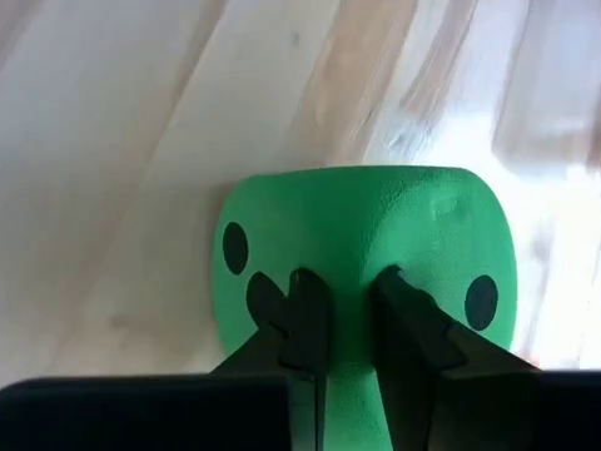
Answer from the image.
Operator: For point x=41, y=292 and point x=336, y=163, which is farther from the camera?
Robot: point x=336, y=163
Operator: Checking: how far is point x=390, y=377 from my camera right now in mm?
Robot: 88 mm
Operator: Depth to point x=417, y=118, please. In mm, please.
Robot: 204 mm
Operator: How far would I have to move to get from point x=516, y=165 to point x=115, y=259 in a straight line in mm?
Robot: 241 mm
